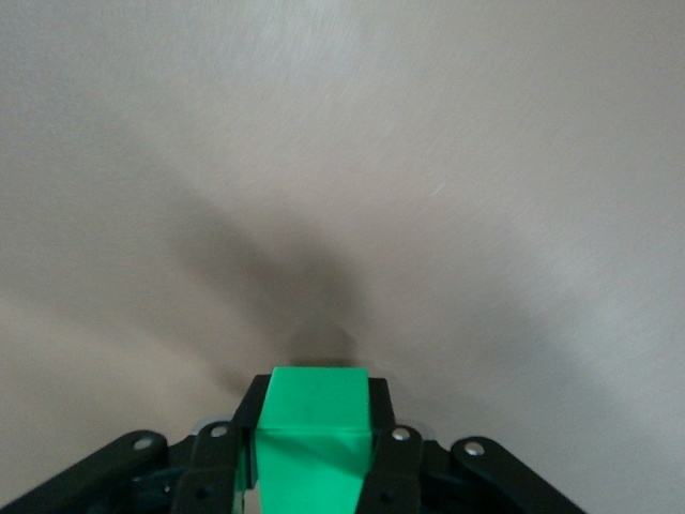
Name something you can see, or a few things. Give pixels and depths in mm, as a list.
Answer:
- green cube [316,433]: 114 mm

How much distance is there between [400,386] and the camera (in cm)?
16.0

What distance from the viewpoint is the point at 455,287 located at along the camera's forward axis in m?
0.15

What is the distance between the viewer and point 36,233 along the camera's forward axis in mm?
148

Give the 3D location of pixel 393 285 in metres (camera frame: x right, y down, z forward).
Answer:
(0.017, 0.008, 0.149)

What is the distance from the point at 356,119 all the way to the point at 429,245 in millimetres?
49

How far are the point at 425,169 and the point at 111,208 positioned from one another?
10.9 cm

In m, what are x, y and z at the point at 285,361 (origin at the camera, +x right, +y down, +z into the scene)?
(-0.023, 0.038, 0.160)

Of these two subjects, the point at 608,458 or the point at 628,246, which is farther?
the point at 608,458

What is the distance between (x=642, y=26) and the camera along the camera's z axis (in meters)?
0.12

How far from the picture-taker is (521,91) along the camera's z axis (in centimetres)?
12.9

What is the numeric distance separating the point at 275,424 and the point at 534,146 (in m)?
0.12

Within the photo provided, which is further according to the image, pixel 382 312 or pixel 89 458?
pixel 382 312

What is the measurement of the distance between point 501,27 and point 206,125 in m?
0.10

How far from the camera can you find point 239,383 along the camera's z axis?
16.3cm

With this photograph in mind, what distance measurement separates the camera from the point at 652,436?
0.16 m

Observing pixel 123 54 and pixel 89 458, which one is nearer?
pixel 89 458

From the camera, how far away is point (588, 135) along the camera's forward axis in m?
0.13
